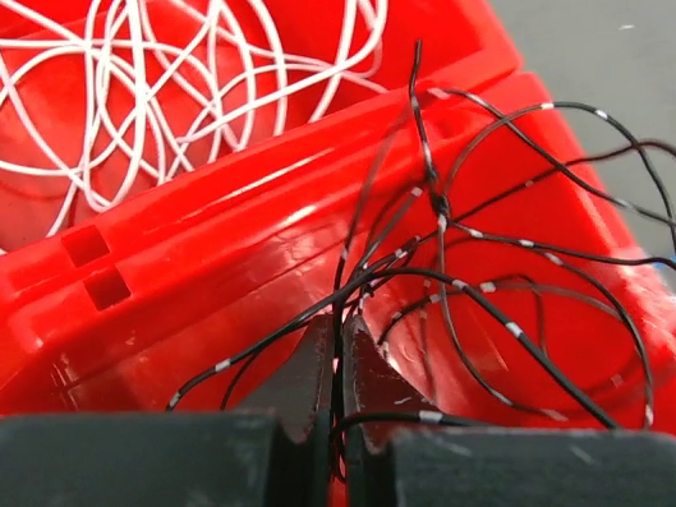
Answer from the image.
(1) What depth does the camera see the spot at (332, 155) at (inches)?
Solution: 4.7 in
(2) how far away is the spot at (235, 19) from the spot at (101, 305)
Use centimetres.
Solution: 14.5 cm
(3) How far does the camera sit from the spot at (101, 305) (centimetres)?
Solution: 9.8 cm
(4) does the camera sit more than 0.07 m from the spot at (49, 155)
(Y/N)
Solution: Y
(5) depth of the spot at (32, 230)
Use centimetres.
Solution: 16.6 cm
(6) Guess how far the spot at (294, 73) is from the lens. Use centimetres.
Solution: 20.3 cm
